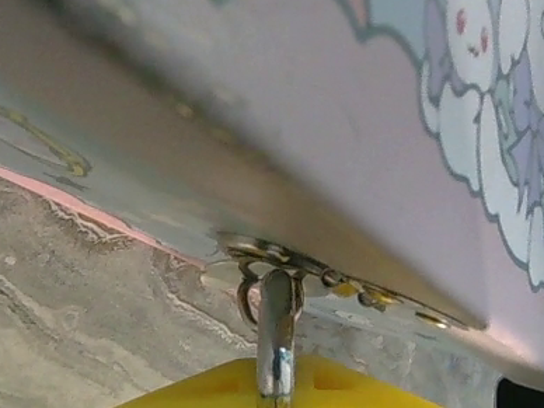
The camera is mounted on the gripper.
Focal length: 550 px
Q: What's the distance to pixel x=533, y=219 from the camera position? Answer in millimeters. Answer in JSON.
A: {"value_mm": 73}
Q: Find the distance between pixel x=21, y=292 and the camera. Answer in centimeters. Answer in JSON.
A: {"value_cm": 9.6}
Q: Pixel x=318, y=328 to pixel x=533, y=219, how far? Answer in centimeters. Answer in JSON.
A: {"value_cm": 10.6}
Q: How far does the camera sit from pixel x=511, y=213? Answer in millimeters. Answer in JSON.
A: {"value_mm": 66}
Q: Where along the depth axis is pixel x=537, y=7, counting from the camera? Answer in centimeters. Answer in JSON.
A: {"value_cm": 6.8}
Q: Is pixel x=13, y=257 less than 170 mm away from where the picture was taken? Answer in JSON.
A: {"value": true}
